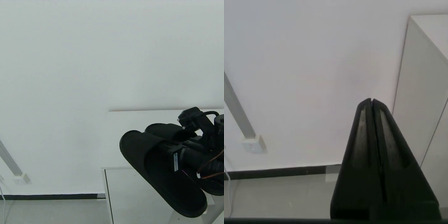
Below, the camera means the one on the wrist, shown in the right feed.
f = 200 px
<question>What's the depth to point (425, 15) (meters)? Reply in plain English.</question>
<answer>The z-distance from the camera to point (425, 15) is 0.505 meters.</answer>
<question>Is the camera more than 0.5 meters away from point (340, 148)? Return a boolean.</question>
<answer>true</answer>
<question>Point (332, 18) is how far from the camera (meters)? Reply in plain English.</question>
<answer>From the viewpoint of this photo, point (332, 18) is 0.534 meters away.</answer>
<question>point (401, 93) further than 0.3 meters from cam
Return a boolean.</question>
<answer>true</answer>
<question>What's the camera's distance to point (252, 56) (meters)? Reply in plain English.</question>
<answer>The distance from the camera to point (252, 56) is 0.606 meters.</answer>
